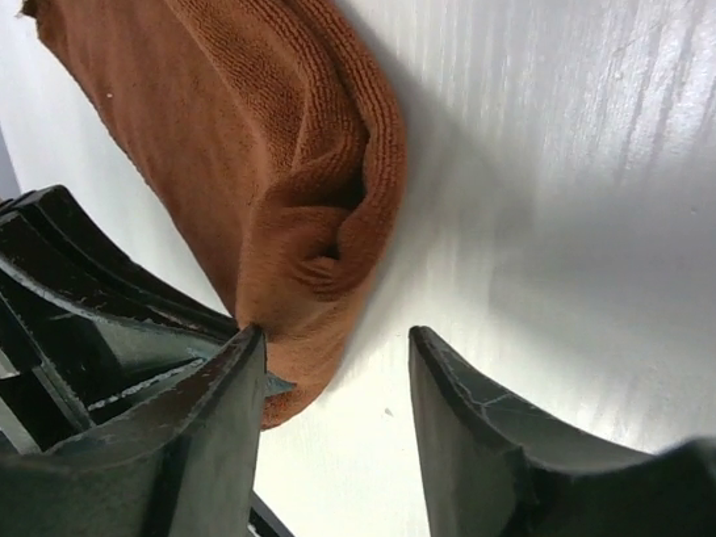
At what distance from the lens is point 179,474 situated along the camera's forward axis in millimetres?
74

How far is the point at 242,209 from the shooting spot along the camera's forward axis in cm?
22.7

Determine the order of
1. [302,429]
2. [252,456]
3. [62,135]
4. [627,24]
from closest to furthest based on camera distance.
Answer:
1. [627,24]
2. [252,456]
3. [302,429]
4. [62,135]

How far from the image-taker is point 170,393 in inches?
3.83

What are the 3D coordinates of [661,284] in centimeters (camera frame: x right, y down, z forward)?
(6.3, 0.3, 11.9)

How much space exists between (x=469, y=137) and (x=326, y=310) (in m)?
0.067

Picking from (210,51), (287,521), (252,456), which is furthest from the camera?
(287,521)

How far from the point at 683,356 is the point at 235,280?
0.589ft

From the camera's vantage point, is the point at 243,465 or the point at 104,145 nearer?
the point at 243,465

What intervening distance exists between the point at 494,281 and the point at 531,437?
0.078 metres

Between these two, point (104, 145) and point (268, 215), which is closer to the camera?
point (268, 215)

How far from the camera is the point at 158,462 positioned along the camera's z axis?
66mm

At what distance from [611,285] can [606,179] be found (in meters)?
0.024

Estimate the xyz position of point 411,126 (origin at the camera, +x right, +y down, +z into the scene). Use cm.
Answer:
(1.5, -3.9, 15.6)

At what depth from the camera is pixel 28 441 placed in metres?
0.204

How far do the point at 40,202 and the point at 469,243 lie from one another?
162 millimetres

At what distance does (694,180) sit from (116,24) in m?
0.246

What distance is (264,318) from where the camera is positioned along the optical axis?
179mm

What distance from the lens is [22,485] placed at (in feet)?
0.140

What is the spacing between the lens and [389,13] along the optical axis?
0.486ft

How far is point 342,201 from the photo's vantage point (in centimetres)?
16.7

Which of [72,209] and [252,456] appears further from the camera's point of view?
[72,209]

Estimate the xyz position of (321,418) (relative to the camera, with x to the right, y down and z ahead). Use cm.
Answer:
(-1.7, 6.7, 25.5)
